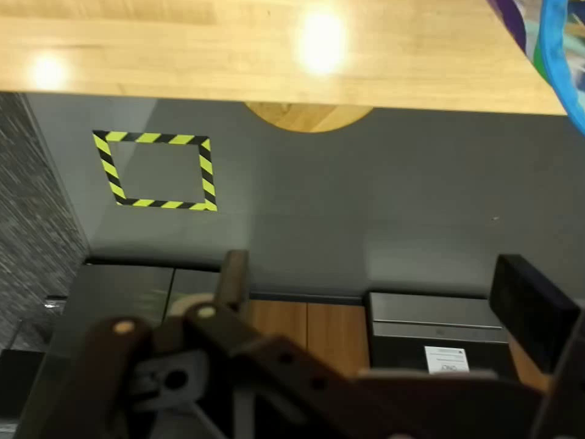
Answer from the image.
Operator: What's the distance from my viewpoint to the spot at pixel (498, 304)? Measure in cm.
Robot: 15.7
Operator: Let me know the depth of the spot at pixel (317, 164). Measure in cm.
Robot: 185.2
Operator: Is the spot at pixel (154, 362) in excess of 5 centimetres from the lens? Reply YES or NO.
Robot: YES
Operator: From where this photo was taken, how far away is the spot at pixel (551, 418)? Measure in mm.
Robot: 73
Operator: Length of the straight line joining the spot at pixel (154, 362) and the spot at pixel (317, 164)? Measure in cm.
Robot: 176.9
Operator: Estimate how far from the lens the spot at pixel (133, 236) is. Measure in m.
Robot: 2.265
